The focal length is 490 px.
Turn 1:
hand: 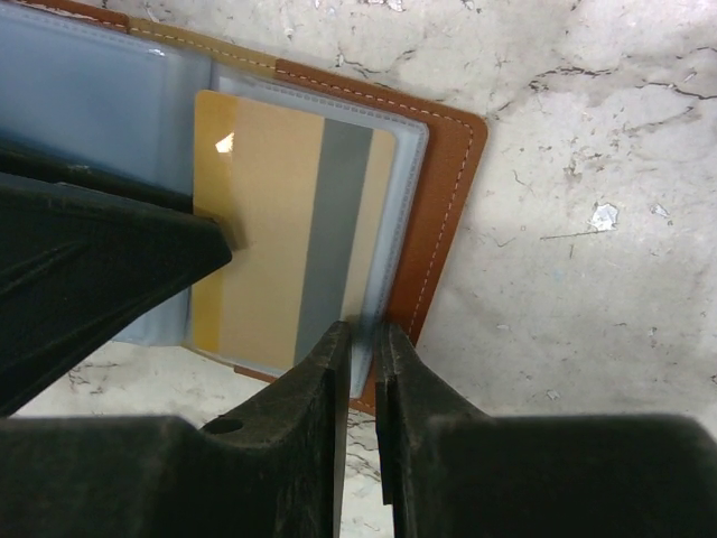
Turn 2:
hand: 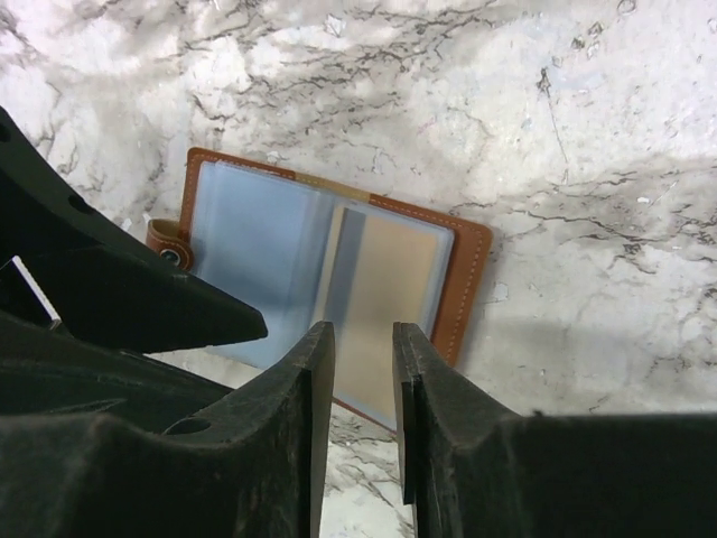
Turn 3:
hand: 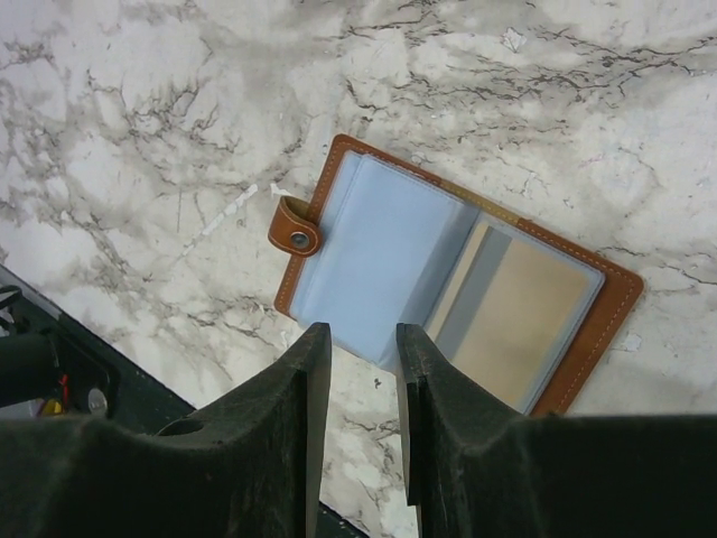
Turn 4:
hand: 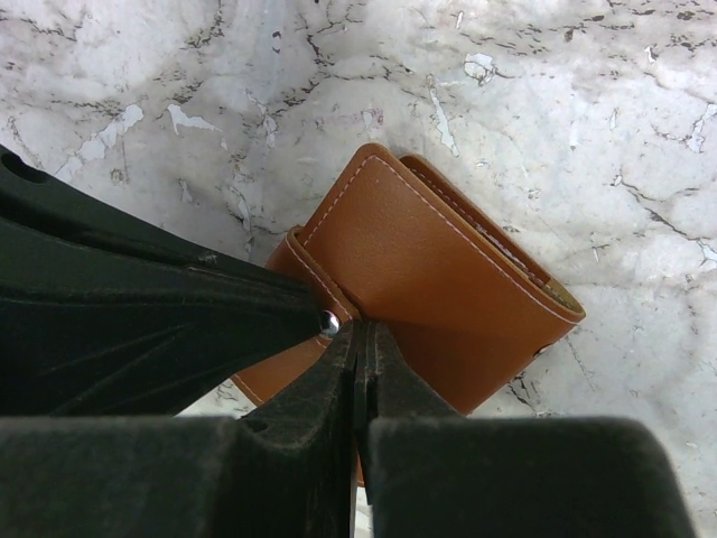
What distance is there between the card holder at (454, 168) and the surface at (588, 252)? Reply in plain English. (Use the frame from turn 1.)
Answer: The distance of the card holder at (454, 168) from the surface at (588, 252) is about 44 millimeters.
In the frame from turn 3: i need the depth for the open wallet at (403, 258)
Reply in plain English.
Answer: By my estimate, the open wallet at (403, 258) is 236 millimeters from the camera.
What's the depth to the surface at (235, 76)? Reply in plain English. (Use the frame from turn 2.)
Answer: The camera sees the surface at (235, 76) at a depth of 253 millimeters.
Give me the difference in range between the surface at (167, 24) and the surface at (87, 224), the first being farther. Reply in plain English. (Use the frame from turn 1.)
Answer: Relative to the surface at (87, 224), the surface at (167, 24) is further back by 23 millimeters.
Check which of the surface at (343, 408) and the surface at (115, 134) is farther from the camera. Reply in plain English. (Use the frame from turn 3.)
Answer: Given the surface at (343, 408) and the surface at (115, 134), the farther one from the lens is the surface at (115, 134).
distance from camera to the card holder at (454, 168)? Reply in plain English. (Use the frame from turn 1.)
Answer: Along the camera's viewing axis, the card holder at (454, 168) is 131 millimeters out.
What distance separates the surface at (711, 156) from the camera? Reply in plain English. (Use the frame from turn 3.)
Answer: Looking through the camera, the surface at (711, 156) is about 173 millimeters away.
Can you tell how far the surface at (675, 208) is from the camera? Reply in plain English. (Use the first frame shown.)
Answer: Looking through the camera, the surface at (675, 208) is about 120 millimeters away.
